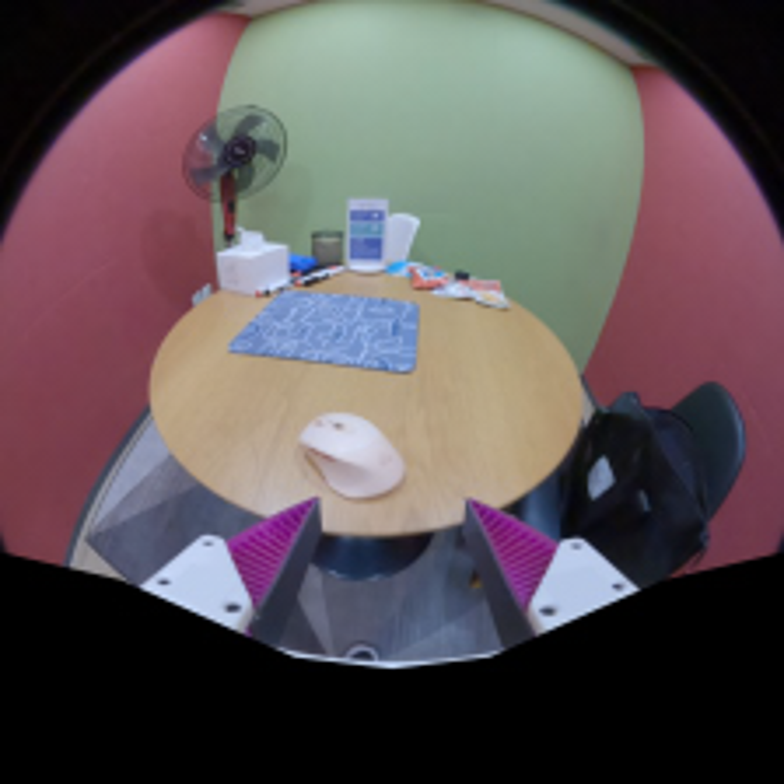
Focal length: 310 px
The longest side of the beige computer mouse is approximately 0.09 m.
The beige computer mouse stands 0.04 m high.
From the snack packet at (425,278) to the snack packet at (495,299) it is 0.18 m.
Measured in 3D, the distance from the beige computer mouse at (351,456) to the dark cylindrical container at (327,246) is 0.64 m.
